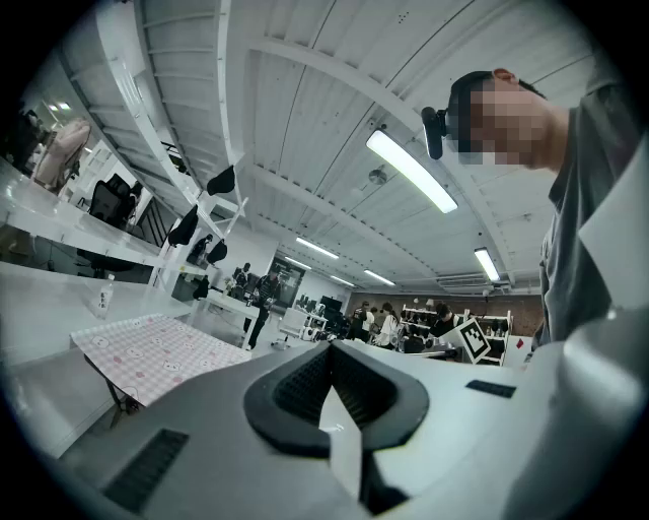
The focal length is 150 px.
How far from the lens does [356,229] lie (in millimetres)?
2788

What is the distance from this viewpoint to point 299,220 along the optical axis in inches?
140.70

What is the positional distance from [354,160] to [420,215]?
1271 millimetres

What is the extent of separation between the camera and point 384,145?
107.6 centimetres

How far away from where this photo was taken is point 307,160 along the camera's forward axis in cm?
189.9

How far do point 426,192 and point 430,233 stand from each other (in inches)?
48.71

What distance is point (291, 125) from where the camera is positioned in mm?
1424

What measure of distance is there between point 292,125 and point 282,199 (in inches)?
65.96

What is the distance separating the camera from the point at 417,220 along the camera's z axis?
2.177 meters

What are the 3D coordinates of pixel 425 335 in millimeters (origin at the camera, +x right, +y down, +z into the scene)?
(2470, 1847, 3185)

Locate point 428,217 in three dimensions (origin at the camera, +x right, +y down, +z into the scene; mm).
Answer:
(1553, -656, 2017)

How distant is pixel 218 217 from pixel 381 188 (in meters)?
4.779

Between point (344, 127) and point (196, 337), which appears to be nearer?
point (196, 337)

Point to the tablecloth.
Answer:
(152, 349)

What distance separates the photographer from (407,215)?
2182mm

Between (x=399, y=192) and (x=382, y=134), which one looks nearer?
(x=382, y=134)

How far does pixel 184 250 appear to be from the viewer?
1.381 m

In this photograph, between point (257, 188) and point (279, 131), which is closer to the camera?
point (279, 131)
